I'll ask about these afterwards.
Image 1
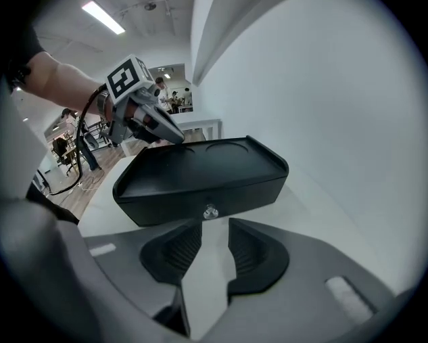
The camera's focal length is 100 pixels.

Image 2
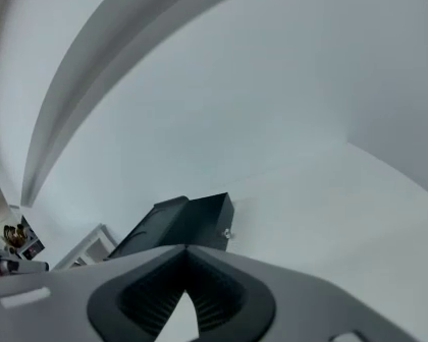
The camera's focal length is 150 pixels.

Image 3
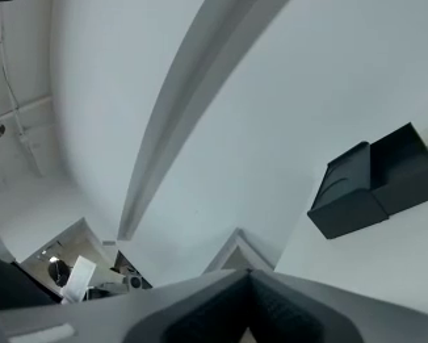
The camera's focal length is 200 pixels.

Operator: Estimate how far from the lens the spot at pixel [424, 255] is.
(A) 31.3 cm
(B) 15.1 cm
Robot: (B) 15.1 cm
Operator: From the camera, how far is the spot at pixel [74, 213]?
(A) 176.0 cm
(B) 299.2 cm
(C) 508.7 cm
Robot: (B) 299.2 cm
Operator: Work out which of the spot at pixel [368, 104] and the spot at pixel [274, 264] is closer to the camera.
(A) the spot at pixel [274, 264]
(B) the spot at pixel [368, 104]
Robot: (B) the spot at pixel [368, 104]
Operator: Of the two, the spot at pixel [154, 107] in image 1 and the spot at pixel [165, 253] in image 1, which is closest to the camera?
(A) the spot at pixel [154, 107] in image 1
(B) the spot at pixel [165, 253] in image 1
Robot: (B) the spot at pixel [165, 253] in image 1
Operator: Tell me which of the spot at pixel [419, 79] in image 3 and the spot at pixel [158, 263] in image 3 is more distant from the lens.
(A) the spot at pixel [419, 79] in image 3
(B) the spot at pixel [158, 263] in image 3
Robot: (B) the spot at pixel [158, 263] in image 3
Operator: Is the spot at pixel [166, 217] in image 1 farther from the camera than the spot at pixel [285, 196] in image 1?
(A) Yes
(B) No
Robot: (B) No
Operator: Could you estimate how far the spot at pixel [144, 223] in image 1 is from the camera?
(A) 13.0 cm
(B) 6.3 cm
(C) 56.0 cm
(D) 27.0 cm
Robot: (A) 13.0 cm
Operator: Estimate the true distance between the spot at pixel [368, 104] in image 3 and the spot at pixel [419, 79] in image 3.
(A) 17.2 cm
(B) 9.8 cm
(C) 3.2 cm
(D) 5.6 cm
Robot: (A) 17.2 cm
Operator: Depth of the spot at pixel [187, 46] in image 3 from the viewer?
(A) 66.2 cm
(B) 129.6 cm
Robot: (A) 66.2 cm
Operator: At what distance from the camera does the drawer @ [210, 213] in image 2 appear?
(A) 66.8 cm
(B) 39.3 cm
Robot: (B) 39.3 cm
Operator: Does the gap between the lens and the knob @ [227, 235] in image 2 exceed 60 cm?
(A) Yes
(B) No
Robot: (B) No
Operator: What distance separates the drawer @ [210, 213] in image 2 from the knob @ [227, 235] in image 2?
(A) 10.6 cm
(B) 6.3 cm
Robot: (A) 10.6 cm
